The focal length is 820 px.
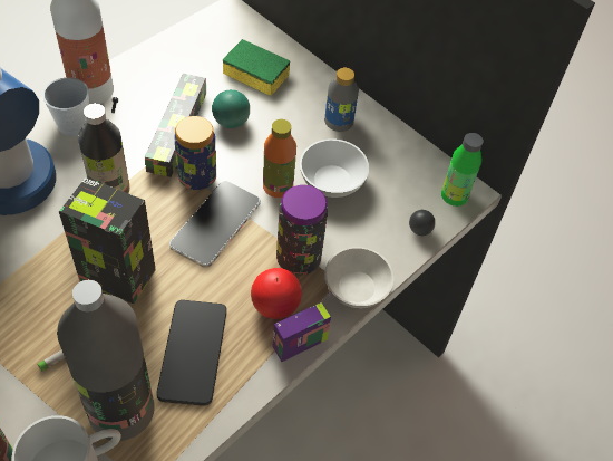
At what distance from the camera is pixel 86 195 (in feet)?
3.667

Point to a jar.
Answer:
[301, 229]

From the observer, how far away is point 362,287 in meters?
1.266

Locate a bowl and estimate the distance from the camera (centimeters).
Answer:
(334, 167), 140.1 centimeters

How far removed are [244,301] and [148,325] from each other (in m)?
0.144

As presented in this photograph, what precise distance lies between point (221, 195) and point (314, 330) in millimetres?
308

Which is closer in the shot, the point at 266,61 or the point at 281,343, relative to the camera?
the point at 281,343

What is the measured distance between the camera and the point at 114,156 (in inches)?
49.23

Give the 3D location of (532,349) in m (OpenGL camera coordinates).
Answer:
(0.531, -0.281, -1.910)

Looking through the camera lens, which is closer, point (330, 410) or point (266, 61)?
point (266, 61)

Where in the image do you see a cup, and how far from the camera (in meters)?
[67, 98], 1.409 meters

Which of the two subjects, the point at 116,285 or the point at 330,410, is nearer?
the point at 116,285

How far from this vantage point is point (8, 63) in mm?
2333

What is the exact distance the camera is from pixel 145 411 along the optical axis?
108.7 centimetres

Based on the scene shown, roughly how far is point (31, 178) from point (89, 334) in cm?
49.2

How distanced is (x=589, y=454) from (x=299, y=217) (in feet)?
3.320

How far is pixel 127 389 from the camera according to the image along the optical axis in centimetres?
100.0

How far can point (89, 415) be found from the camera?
1.067 m

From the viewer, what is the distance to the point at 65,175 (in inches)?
53.54

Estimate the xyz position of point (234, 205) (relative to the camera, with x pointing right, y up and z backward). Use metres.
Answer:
(-0.116, 0.040, -1.335)
